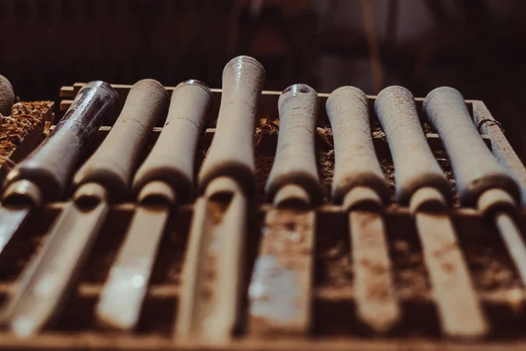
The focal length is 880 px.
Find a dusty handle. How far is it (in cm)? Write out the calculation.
Location: (236, 125)
Edge pixels: (227, 175), (248, 56)
Span in the image = √((248 - 227)² + (175 - 56)²) = 121 px
Physical span ≈ 8.9 cm
Depth = focal length × physical span / span in the image = 880 × 8.9 / 121 = 64.7 cm
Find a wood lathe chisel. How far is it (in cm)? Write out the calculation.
Location: (222, 211)
Edge pixels: (201, 340), (245, 56)
Span in the image = √((245 - 201)² + (340 - 56)²) = 287 px
Physical span ≈ 18.4 cm
Depth = focal length × physical span / span in the image = 880 × 18.4 / 287 = 56.4 cm
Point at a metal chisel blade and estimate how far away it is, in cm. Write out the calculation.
Location: (213, 266)
Edge pixels: (202, 341), (227, 178)
Span in the image = √((227 - 202)² + (341 - 178)²) = 165 px
Physical span ≈ 9.8 cm
Depth = focal length × physical span / span in the image = 880 × 9.8 / 165 = 52.3 cm
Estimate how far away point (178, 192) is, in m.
0.601
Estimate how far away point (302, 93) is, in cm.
72.7
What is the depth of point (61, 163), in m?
0.619
